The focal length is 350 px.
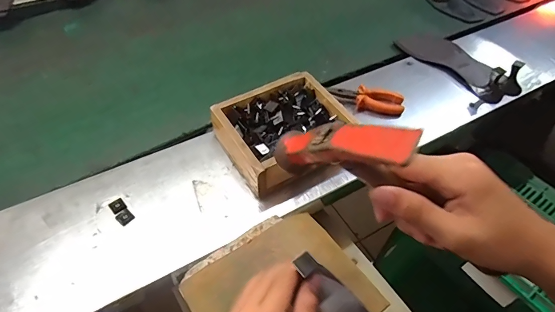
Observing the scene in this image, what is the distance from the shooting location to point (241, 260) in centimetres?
40.8

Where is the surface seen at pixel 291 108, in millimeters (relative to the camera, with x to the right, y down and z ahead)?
(23, -77, 568)

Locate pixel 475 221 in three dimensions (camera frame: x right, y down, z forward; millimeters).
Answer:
(132, 44, 233)

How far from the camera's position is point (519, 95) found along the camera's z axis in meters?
0.69

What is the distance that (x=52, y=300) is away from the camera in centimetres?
40.7

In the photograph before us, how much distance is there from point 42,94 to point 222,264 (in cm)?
55.9

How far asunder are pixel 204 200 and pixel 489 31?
0.77 meters

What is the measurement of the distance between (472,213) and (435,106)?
1.816 feet

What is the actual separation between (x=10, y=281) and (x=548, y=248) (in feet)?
1.80

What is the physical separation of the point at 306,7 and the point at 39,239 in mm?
807

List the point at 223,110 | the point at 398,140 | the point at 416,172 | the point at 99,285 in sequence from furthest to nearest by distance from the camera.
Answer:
the point at 223,110 → the point at 99,285 → the point at 416,172 → the point at 398,140

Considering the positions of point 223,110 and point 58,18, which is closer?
point 223,110

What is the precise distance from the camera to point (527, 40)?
842mm

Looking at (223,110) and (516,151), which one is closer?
(223,110)

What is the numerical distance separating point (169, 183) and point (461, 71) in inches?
23.66

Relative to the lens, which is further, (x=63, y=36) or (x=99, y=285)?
(x=63, y=36)

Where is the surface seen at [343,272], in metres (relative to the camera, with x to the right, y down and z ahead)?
(0.079, 0.138, 0.414)

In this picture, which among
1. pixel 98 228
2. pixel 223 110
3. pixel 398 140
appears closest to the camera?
pixel 398 140

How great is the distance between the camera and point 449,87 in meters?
0.70

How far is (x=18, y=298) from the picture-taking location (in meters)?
0.41

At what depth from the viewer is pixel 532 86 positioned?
706 mm

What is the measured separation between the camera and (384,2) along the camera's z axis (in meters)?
0.90

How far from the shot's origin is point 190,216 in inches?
19.15
